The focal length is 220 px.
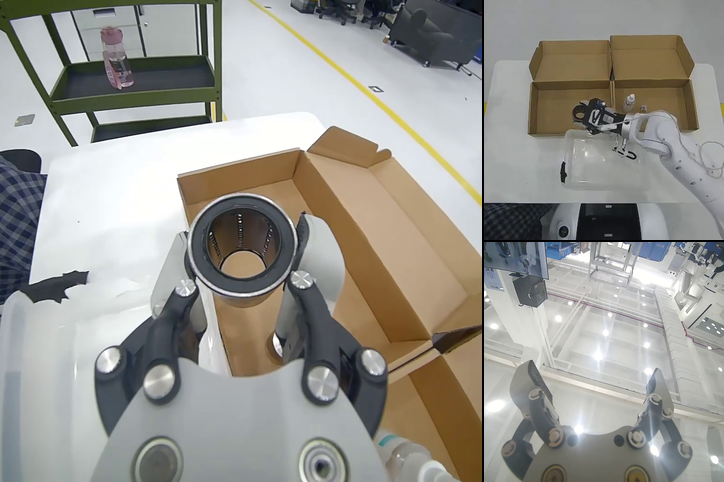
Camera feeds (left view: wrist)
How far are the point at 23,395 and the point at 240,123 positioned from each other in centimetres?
55.7

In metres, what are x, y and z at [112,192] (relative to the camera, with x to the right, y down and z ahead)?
(-0.232, -0.087, 0.390)

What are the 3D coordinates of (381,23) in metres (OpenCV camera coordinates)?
(2.067, -3.209, 2.715)

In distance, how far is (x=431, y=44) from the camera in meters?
1.910

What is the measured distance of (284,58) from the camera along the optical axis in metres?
1.933

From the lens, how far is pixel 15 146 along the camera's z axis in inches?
48.94

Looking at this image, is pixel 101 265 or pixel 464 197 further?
pixel 464 197

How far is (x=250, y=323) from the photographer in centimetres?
28.5

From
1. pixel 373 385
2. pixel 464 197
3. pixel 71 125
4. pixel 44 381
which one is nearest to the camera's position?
pixel 373 385

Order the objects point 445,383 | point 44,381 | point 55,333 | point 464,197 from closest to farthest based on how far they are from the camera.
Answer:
point 445,383
point 44,381
point 55,333
point 464,197

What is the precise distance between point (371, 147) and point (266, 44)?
2.510 meters

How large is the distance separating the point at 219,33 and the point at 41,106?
1.549 meters

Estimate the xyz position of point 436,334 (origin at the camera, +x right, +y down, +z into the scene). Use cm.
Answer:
(20.7, 10.0, 21.3)

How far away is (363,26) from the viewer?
2.670 meters

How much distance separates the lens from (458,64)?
2.094m

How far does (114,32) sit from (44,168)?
0.836 meters

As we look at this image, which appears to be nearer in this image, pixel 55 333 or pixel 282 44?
pixel 55 333

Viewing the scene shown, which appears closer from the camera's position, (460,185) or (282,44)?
(460,185)

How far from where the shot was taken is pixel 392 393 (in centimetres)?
24.7

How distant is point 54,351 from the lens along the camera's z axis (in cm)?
26.4

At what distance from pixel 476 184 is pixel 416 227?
59.21 inches

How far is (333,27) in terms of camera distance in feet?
8.259

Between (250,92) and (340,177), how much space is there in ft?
5.373
